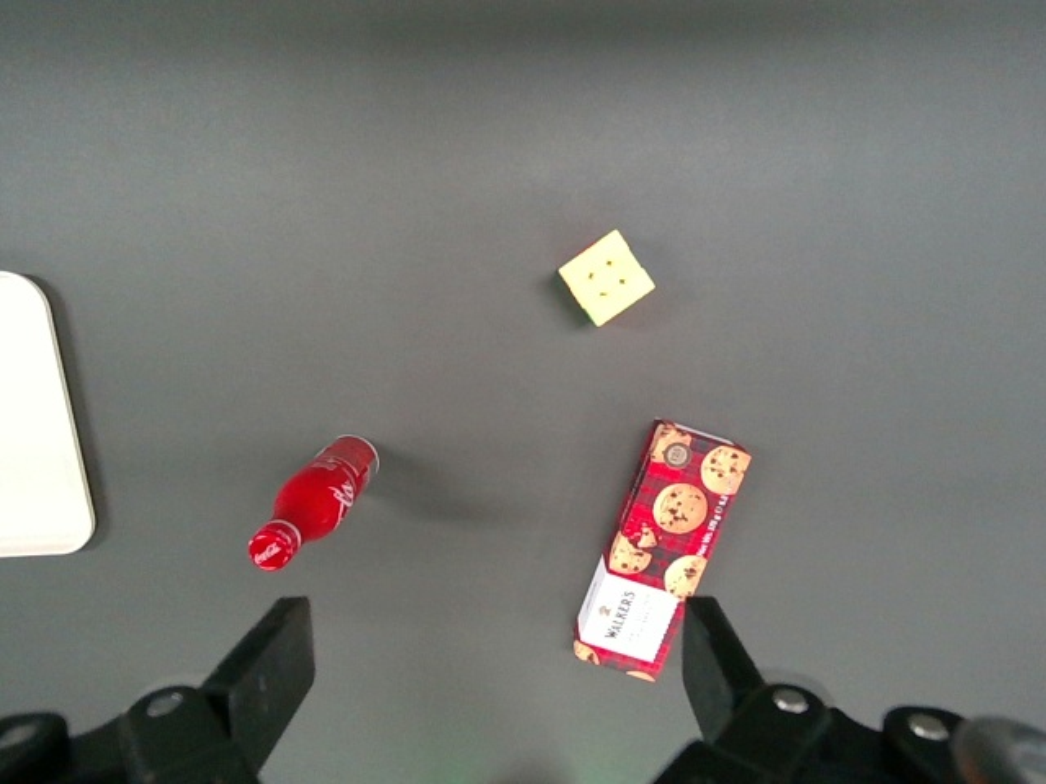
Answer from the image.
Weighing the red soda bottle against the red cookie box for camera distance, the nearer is the red soda bottle.
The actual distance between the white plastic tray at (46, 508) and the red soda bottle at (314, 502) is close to 13 inches.
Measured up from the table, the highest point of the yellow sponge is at 2 inches.
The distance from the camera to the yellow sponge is 20 inches.
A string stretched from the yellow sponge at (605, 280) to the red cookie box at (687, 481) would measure 8 inches.
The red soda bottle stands 7 inches high.
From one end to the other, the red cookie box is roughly 10 inches.
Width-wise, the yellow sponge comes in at 2 inches.
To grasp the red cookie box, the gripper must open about 3 inches.
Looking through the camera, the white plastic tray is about 24 inches away.
